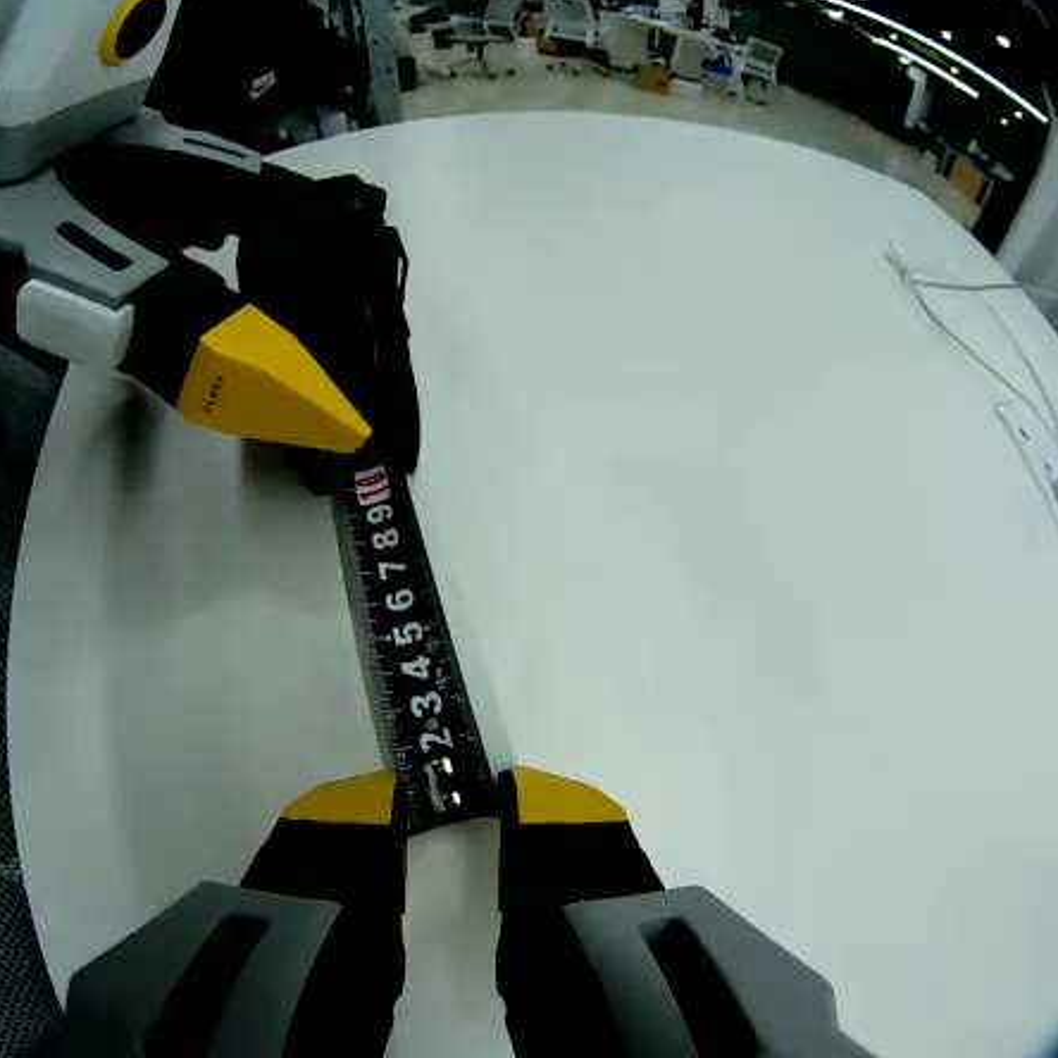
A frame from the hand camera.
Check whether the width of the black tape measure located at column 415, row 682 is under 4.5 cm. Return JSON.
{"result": true}
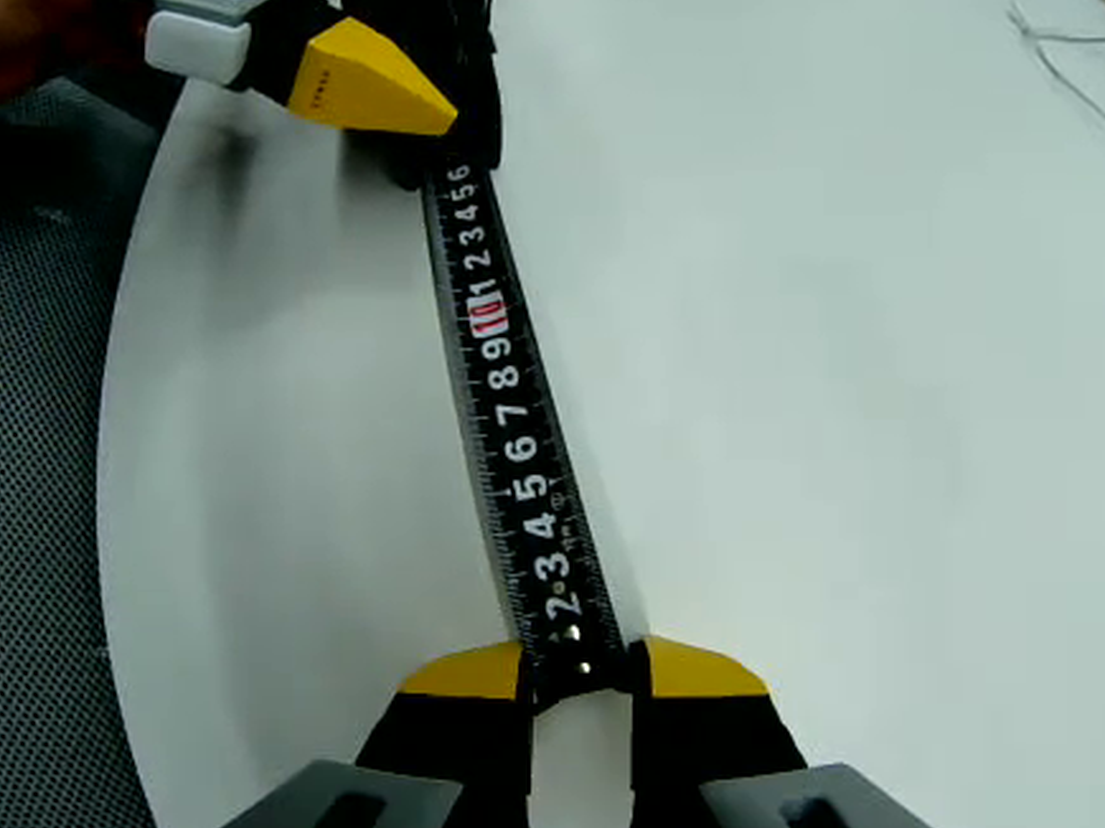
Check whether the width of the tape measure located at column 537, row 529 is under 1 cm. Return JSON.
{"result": false}
